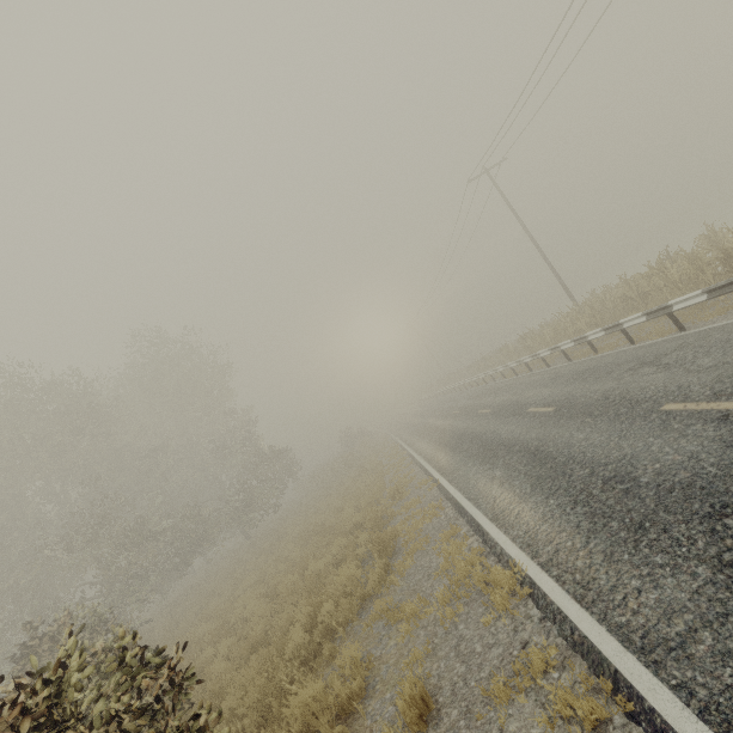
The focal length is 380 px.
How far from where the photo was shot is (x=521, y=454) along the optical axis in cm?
908

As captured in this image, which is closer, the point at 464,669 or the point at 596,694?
the point at 596,694

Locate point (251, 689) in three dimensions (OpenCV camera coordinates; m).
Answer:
(-1.97, 5.55, 6.66)

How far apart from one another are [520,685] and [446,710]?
0.97 meters

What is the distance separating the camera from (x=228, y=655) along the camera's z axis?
1001 centimetres

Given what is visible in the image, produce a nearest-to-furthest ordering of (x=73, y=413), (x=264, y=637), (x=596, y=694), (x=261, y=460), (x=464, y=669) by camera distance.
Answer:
(x=596, y=694) → (x=464, y=669) → (x=264, y=637) → (x=73, y=413) → (x=261, y=460)

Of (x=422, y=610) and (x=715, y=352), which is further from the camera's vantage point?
(x=715, y=352)

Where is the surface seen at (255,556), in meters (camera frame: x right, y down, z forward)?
(-6.23, 10.68, 21.64)

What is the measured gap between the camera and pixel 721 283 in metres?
8.48

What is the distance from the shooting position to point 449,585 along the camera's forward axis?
6.44m

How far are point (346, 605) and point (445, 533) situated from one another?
7.98ft

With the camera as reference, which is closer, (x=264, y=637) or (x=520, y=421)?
(x=264, y=637)

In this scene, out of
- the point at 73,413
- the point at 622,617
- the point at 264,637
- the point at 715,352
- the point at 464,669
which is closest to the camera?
the point at 622,617

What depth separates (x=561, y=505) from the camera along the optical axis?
5985mm

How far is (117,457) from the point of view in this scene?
24.9m

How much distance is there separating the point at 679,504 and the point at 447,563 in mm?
4000

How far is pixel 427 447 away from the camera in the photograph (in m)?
18.7

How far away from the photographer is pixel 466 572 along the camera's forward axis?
6.29 m

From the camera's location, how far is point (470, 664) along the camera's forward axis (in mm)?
4548

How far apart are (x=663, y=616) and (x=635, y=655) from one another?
428mm

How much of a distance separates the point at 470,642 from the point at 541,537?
1750mm

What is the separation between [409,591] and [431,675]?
2.40 m

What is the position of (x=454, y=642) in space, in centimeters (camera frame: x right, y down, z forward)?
(116, 363, 507)
